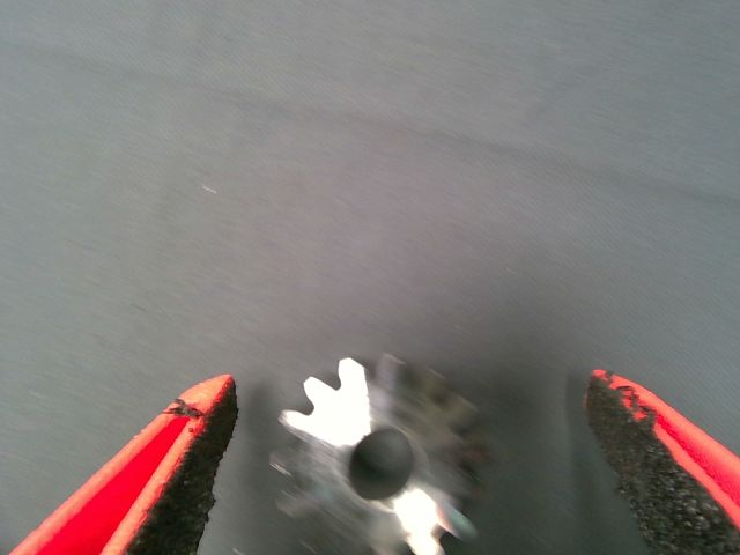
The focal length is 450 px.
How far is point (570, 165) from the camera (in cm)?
12.2
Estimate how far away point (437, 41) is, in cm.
12.5
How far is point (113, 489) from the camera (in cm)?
6.3
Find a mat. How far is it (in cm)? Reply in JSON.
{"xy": [370, 175], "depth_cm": 11.9}
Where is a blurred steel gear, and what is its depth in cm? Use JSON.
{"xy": [382, 458], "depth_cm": 9.1}
